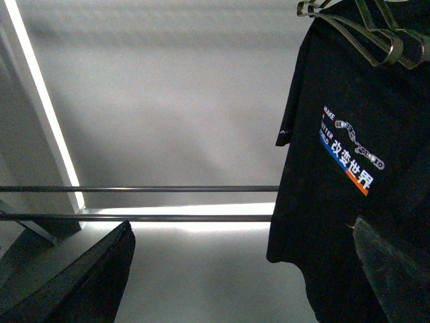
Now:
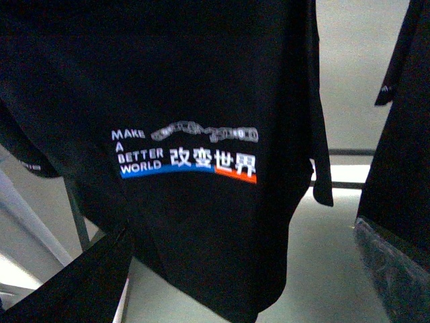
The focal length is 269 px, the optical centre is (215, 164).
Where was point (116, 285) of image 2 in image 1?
on the gripper
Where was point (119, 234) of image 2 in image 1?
on the gripper
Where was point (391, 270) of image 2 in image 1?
on the gripper
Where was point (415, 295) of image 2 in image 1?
on the gripper
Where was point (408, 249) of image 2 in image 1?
on the gripper
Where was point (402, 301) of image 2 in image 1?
on the gripper
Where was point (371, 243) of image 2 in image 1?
on the gripper
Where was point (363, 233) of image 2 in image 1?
on the gripper
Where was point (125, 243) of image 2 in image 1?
on the gripper
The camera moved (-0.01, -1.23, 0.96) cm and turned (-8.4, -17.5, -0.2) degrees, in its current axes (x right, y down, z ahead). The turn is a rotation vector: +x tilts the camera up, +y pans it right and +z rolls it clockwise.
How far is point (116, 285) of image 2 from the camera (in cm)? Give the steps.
Same point in image 1: it moves with the camera, so can't triangulate
Estimated depth ≈ 8.9 cm
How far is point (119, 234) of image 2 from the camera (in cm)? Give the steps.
Same point in image 1: it moves with the camera, so can't triangulate
Estimated depth ≈ 9.3 cm
